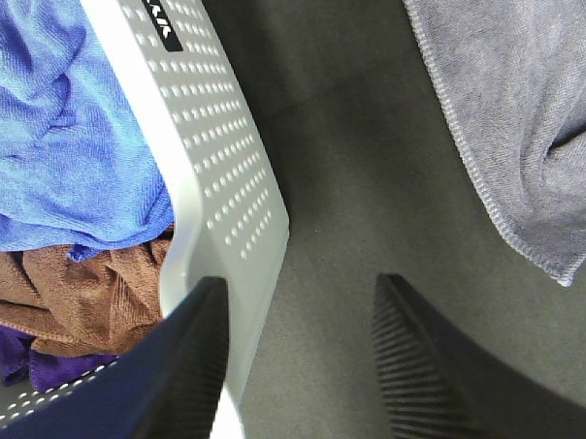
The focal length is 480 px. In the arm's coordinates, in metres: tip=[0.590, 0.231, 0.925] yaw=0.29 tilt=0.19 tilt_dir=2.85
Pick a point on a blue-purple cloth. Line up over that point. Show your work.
Blue-purple cloth: pixel (48, 371)
Where the gripper would land: (339, 159)
Offset right in the picture ≈ -0.168 m
Offset up in the picture ≈ -0.129 m
Picture right, in the arm's axes = (cos(yaw), sin(yaw)) = (cos(0.29), sin(0.29)) = (0.958, 0.286)
Picture up, in the arm's axes = (-sin(yaw), cos(yaw)) = (-0.286, 0.958)
Move = offset right * picture right + offset up * picture up = -0.168 * (0.958, 0.286) + (-0.129) * (-0.286, 0.958) = (-0.124, -0.172) m
Target = tip + move = (0.590, 0.231) + (-0.124, -0.172) = (0.466, 0.059) m
Distance to move = sqrt((-0.124)^2 + (-0.172)^2) = 0.212 m
Lined up before moving (within 0.02 m)? 0.212 >= 0.02, so no
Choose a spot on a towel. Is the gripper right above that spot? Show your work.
Towel: pixel (514, 44)
Where the gripper would land: (339, 159)
Offset right in the picture ≈ 0.097 m
Offset up in the picture ≈ 0.072 m
Picture right, in the arm's axes = (cos(yaw), sin(yaw)) = (cos(0.29), sin(0.29)) = (0.958, 0.286)
Picture up, in the arm's axes = (-sin(yaw), cos(yaw)) = (-0.286, 0.958)
Move = offset right * picture right + offset up * picture up = 0.097 * (0.958, 0.286) + 0.072 * (-0.286, 0.958) = (0.072, 0.097) m
Target = tip + move = (0.590, 0.231) + (0.072, 0.097) = (0.662, 0.328) m
Distance to move = sqrt(0.072^2 + 0.097^2) = 0.121 m
Lined up (within 0.02 m)? 0.121 >= 0.02, so no
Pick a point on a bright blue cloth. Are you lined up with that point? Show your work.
Bright blue cloth: pixel (77, 179)
Where the gripper would land: (339, 159)
Offset right in the picture ≈ -0.141 m
Offset up in the picture ≈ -0.007 m
Picture right, in the arm's axes = (cos(yaw), sin(yaw)) = (cos(0.29), sin(0.29)) = (0.958, 0.286)
Picture up, in the arm's axes = (-sin(yaw), cos(yaw)) = (-0.286, 0.958)
Move = offset right * picture right + offset up * picture up = -0.141 * (0.958, 0.286) + (-0.007) * (-0.286, 0.958) = (-0.133, -0.047) m
Target = tip + move = (0.590, 0.231) + (-0.133, -0.047) = (0.457, 0.184) m
Distance to move = sqrt((-0.133)^2 + (-0.047)^2) = 0.141 m
Lined up (within 0.02 m)? 0.141 >= 0.02, so no
